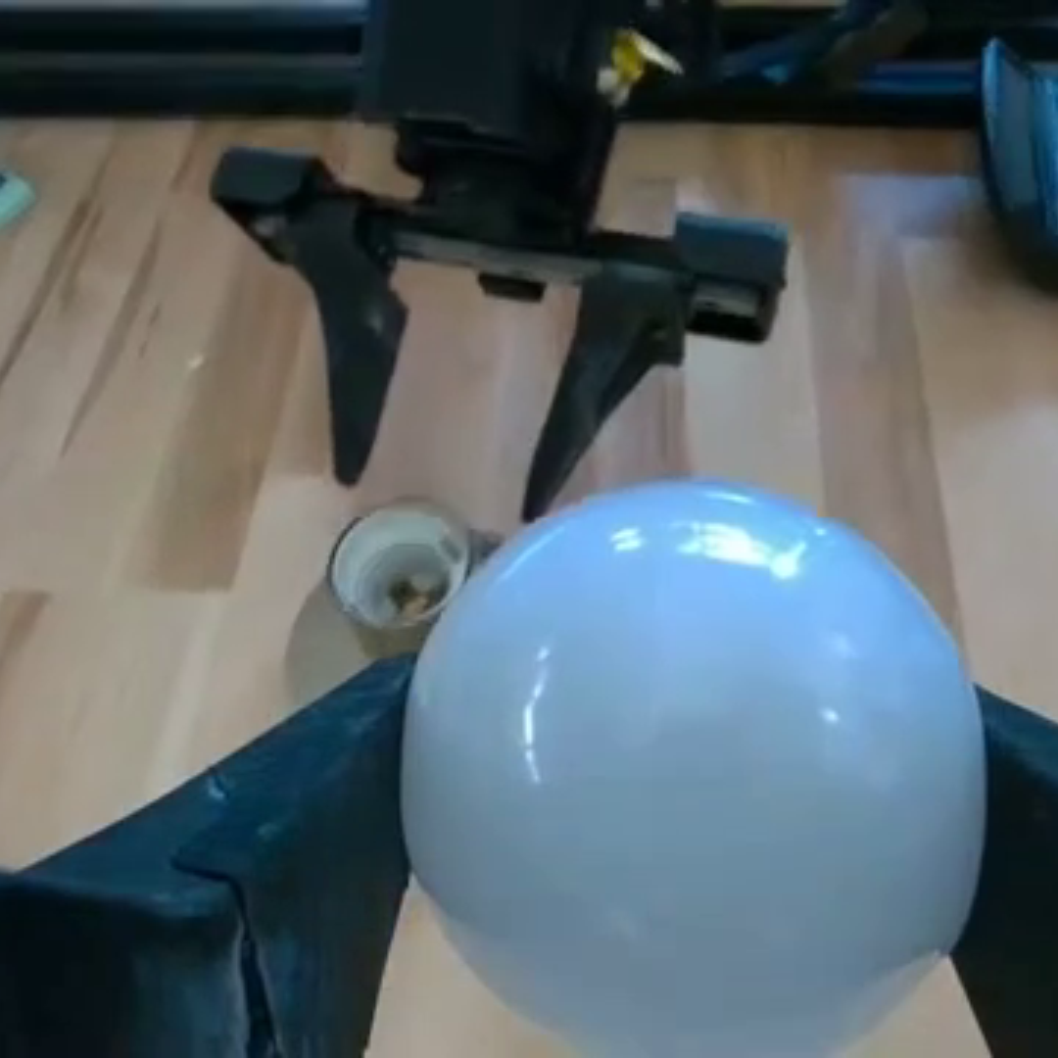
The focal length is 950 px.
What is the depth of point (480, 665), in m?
0.088
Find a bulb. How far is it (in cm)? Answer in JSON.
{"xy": [695, 745], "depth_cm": 8.1}
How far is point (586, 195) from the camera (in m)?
0.294
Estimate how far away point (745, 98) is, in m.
0.475
